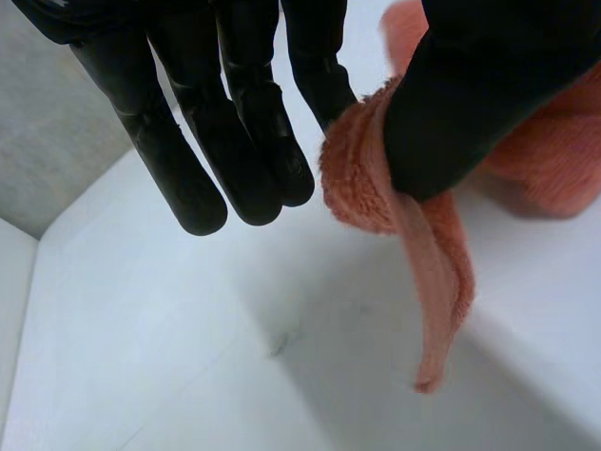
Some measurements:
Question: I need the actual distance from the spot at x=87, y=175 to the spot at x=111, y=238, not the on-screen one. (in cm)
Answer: About 25.4 cm, straight-line.

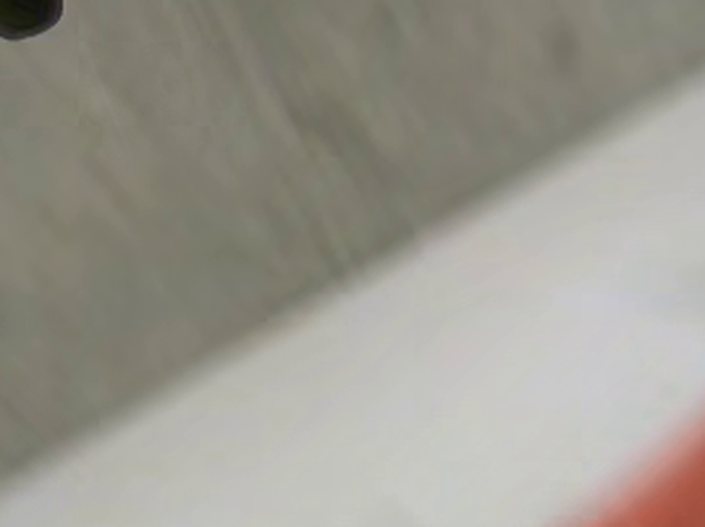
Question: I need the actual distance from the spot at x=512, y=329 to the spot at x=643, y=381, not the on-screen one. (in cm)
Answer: About 10.8 cm, straight-line.

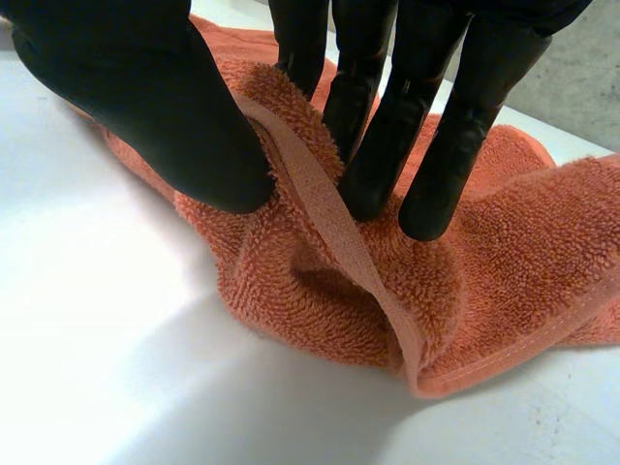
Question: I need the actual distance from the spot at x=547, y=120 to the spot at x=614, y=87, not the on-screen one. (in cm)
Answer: About 8.6 cm, straight-line.

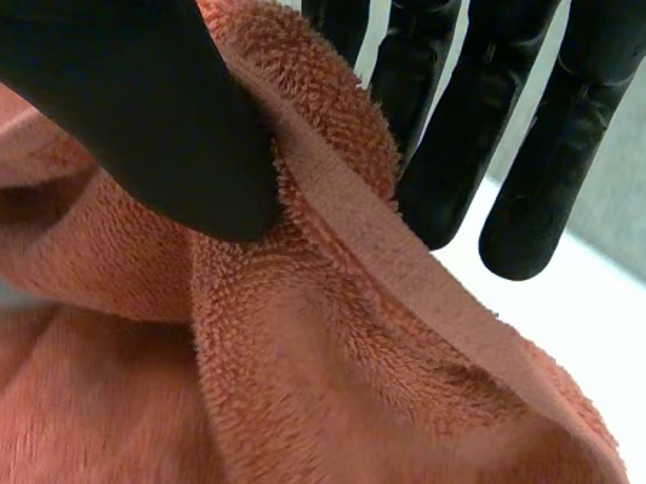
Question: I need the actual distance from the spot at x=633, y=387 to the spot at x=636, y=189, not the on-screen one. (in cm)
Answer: About 23.3 cm, straight-line.

